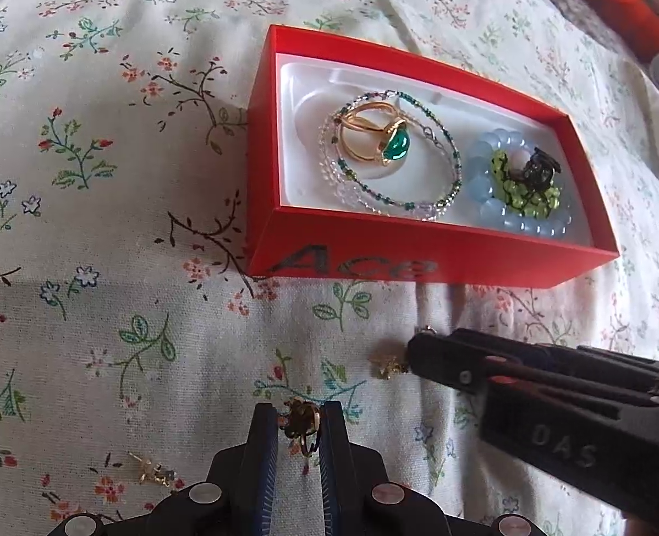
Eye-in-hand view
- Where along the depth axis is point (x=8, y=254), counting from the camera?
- 11.9 cm
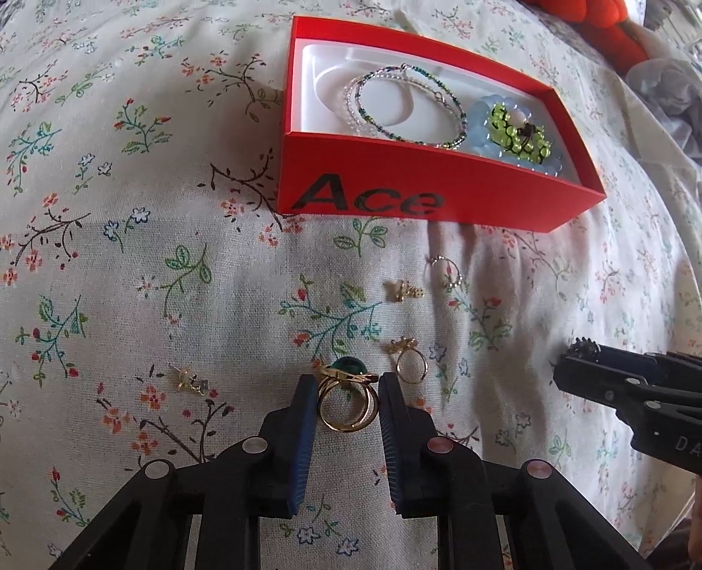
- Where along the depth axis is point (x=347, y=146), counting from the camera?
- 10.4 cm
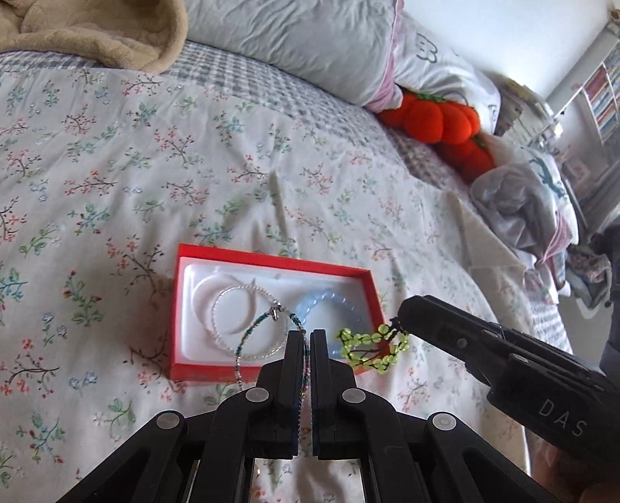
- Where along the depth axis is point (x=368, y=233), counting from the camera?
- 42.1 cm
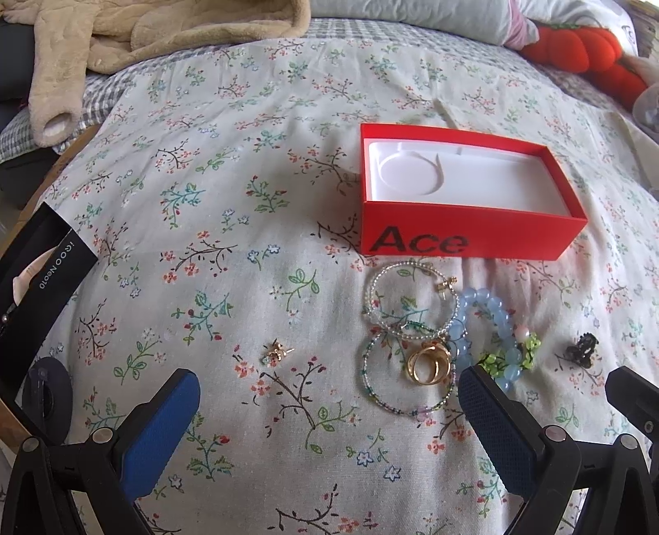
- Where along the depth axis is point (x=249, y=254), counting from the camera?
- 21.5 cm
